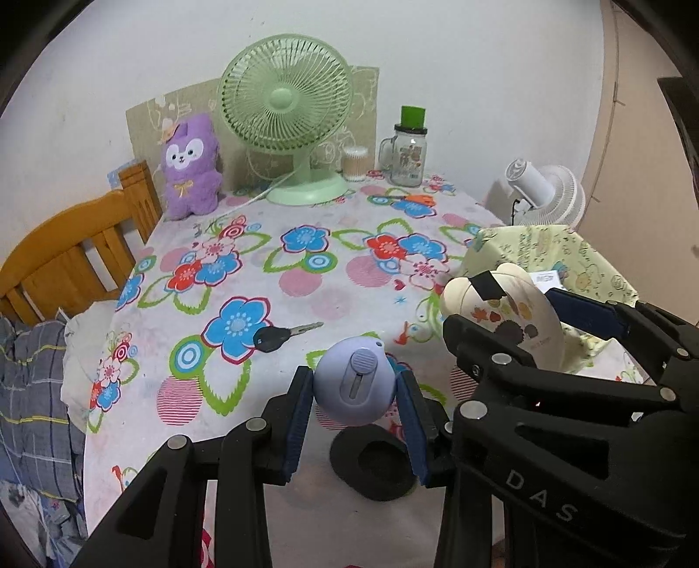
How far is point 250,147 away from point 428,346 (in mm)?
413

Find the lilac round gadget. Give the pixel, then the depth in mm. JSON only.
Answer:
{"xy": [353, 384], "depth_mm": 115}

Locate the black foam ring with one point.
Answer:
(371,463)

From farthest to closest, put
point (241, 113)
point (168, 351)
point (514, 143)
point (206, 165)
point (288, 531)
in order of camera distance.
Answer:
point (514, 143)
point (206, 165)
point (241, 113)
point (168, 351)
point (288, 531)

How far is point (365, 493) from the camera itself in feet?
0.527

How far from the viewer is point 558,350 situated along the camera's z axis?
118 millimetres

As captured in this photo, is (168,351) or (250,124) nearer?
(168,351)

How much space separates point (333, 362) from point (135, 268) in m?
0.450

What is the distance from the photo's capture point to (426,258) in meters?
0.365

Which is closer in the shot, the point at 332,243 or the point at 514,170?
the point at 332,243

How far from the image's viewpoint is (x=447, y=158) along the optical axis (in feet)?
2.202

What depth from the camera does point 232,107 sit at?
30.5 cm

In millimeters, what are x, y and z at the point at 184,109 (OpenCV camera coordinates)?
(-366, -428, 379)

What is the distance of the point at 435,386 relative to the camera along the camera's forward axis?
0.230 m

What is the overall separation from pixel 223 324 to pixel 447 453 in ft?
0.899

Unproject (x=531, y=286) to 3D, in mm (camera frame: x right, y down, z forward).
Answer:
(110, -12, 138)

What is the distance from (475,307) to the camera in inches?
5.09

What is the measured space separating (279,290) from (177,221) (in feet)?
1.182

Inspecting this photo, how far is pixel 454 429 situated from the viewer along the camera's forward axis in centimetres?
6.0
